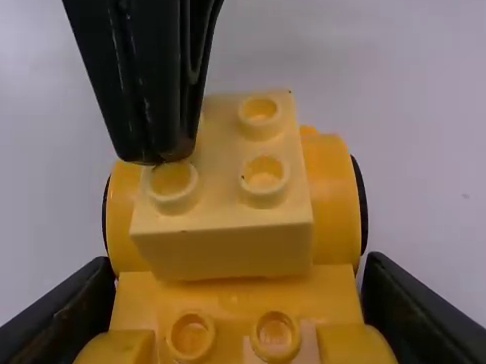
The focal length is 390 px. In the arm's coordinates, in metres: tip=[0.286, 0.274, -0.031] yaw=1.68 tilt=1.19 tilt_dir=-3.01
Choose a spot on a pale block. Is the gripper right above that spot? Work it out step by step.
Pale block: pixel (227, 238)
Where the gripper would land: (240, 277)
Error right in the image: about 0.000 m
Error up in the image: about -0.003 m
Image right, in the arm's axes = (cos(yaw), sin(yaw)) = (cos(1.68), sin(1.68)) = (-0.109, 0.994)
Image up, in the arm's axes = (-sin(yaw), cos(yaw)) = (-0.994, -0.109)
Move = error right * image right + error up * image up = 0.000 * (-0.109, 0.994) + (-0.003) * (-0.994, -0.109) = (0.003, 0.000) m
Target = tip + move = (0.286, 0.274) + (0.003, 0.000) = (0.289, 0.274) m
Length of the move = sqrt(0.003^2 + 0.000^2) = 0.003 m
Lined up (within 0.02 m)? 0.003 < 0.02, so yes
